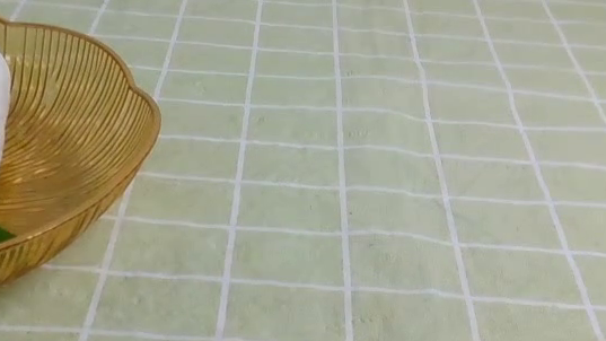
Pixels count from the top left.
Please tell me the depth of point (472, 307) as seen from the camera. In centimetres, please. Roughly is fine. 39 cm
Estimate depth: point (440, 297). In centimetres, please. Roughly is fine. 40 cm
For this image, is the camera closer to point (143, 61) or not, when compared with point (347, 163)? no
What depth would a depth sensor at the camera report for point (424, 32)? In centimetres, please. Roughly is fine. 66 cm
